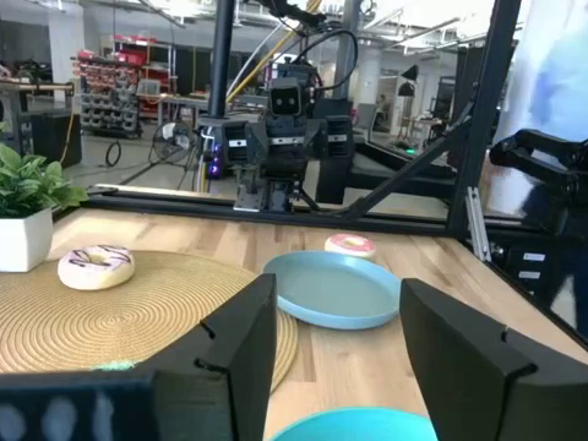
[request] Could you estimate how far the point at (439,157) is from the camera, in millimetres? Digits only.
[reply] 741
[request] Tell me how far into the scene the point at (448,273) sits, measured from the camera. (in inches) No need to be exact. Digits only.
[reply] 23
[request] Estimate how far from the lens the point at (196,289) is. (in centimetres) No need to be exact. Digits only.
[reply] 48
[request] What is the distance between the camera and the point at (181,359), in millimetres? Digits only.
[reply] 61
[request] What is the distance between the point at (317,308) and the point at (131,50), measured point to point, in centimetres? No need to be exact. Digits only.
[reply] 438
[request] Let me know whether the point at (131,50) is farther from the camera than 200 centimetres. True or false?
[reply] true
